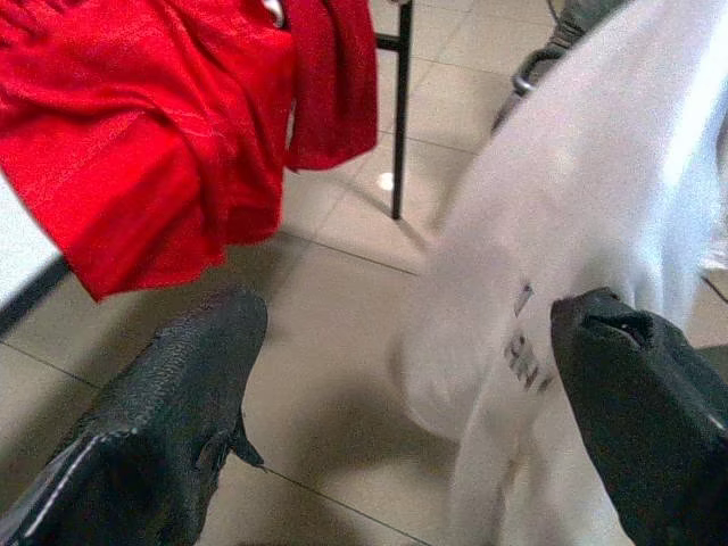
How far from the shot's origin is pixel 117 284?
0.295 m

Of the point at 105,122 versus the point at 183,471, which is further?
the point at 105,122

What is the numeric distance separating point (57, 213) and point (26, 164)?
0.186 feet

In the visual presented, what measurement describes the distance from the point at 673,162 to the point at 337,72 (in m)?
0.460

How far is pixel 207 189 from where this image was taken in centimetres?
33.2

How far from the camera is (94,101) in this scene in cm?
31.1

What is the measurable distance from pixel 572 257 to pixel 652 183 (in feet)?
0.075

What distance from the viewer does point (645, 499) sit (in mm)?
70

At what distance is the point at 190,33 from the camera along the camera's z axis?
0.353m

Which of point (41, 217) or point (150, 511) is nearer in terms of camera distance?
point (150, 511)

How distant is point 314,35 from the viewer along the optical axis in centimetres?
43.7

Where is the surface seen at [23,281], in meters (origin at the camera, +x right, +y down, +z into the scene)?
(-0.182, 0.004, 0.241)

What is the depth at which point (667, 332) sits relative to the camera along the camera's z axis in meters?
0.074

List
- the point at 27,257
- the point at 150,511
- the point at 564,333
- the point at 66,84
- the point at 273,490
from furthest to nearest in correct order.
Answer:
the point at 273,490
the point at 66,84
the point at 27,257
the point at 564,333
the point at 150,511

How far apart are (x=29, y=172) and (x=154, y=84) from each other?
0.330 ft

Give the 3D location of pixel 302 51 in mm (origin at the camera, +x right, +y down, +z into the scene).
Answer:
(-62, -209, 431)

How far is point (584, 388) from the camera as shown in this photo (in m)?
0.084
